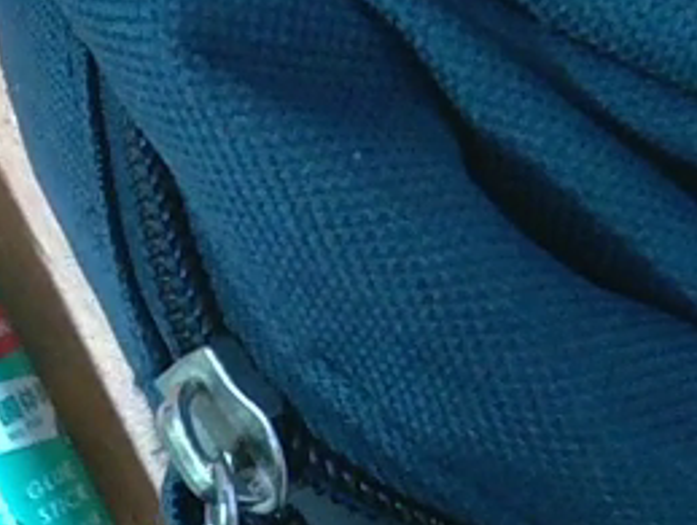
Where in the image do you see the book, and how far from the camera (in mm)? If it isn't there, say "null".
null
